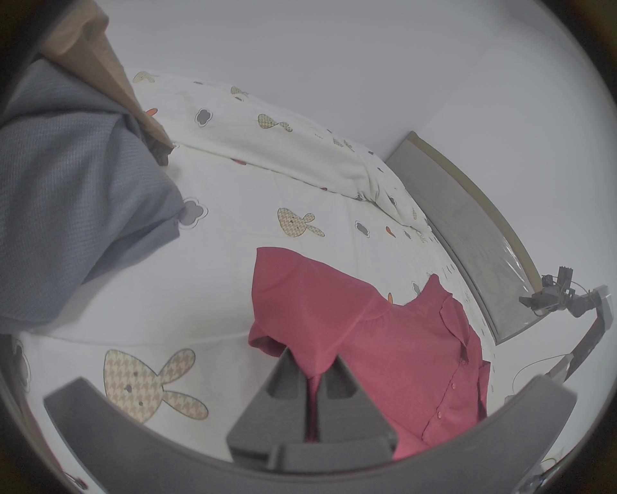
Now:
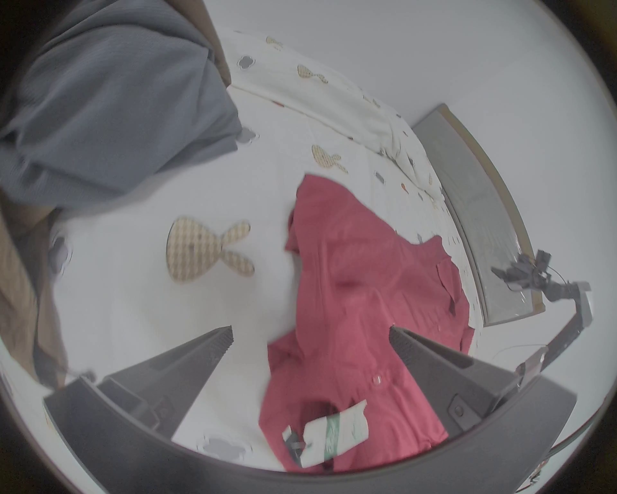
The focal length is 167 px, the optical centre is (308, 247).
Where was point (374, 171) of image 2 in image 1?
[355, 222]
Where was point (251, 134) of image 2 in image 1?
[198, 210]
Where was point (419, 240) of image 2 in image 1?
[416, 291]
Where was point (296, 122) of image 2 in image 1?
[258, 181]
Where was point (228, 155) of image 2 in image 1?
[167, 245]
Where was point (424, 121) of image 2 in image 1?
[395, 152]
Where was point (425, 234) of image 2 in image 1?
[421, 279]
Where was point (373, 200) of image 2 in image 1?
[359, 262]
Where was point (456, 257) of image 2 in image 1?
[456, 289]
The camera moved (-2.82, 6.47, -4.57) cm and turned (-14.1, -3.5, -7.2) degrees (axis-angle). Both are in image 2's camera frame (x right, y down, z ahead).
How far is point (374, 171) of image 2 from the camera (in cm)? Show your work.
Match in image 1: (355, 222)
Lens distortion: too large to triangulate
Estimated depth ≈ 38.7 cm
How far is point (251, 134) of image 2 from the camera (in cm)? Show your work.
Match in image 1: (198, 210)
Lens distortion: too large to triangulate
Estimated depth ≈ 21.6 cm
